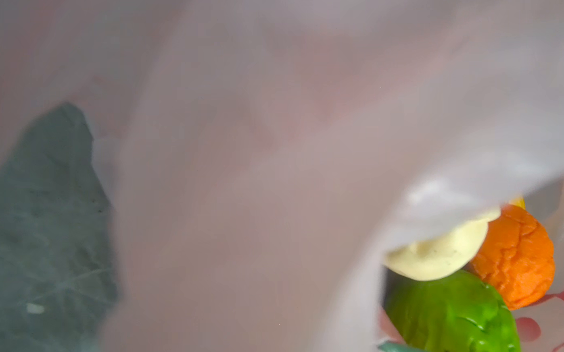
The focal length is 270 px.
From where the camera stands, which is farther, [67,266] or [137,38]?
[137,38]

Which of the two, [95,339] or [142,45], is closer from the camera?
[95,339]

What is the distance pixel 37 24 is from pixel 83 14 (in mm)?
17

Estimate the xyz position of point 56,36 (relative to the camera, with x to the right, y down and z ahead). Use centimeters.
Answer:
(-9.3, -5.4, 11.6)

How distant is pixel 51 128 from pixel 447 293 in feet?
0.642

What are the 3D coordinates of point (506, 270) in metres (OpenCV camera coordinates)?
(0.129, 0.051, 0.151)

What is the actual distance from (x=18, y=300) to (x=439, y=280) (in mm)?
188

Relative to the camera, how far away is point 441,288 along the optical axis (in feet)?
0.451

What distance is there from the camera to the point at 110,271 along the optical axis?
0.115 meters

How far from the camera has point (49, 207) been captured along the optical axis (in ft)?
0.357

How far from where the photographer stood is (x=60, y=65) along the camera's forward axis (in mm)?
116

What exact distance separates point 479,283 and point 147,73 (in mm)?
198

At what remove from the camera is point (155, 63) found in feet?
0.432

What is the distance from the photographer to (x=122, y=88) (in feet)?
0.409

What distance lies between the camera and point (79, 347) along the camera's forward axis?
107 millimetres

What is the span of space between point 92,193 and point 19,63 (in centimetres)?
5.4

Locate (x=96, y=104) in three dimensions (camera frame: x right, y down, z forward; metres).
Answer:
(-0.080, -0.029, 0.120)

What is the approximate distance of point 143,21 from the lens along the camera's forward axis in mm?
132

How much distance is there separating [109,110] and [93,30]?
33 millimetres

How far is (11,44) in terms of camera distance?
4.32 inches

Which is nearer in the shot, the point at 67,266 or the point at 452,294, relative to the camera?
the point at 67,266
